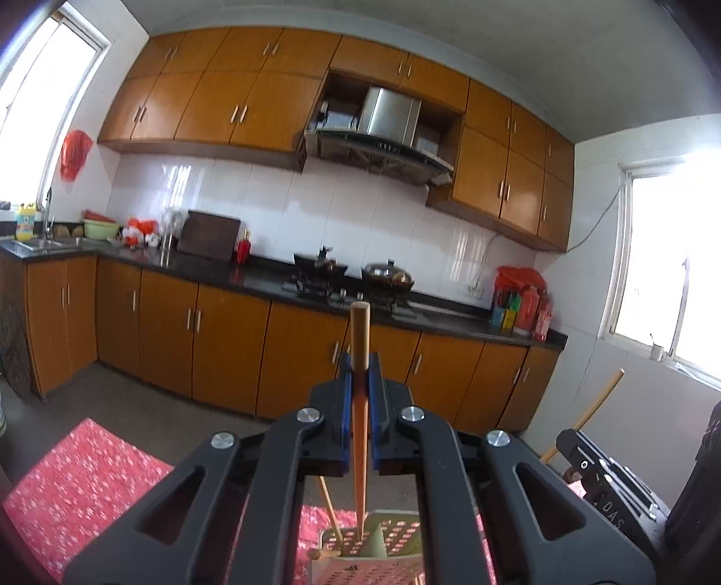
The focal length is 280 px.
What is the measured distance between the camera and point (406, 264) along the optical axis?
192.4 cm

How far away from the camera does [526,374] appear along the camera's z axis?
1.558 meters

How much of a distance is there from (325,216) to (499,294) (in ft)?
4.644

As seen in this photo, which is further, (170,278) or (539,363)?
(539,363)

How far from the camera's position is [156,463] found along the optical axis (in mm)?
305

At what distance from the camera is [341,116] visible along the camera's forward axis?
1669 mm

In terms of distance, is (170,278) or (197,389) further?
(197,389)

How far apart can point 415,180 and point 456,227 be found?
1.565 feet

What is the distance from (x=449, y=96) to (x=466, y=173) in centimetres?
56.0

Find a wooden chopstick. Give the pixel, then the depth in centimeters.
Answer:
[361,432], 10.9 centimeters

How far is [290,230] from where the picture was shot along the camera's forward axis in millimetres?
1774

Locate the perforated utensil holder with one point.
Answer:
[392, 558]

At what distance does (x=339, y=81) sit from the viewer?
1.399 meters

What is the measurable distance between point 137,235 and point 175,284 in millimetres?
766

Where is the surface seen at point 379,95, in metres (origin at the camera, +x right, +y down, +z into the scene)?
(0.124, -1.234, 1.398)

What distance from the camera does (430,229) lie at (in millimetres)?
1912

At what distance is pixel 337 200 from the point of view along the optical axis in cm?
178.8

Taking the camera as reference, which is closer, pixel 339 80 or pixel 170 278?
pixel 170 278

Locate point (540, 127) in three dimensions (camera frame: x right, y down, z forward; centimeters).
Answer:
(141.0, -130.4, 152.2)
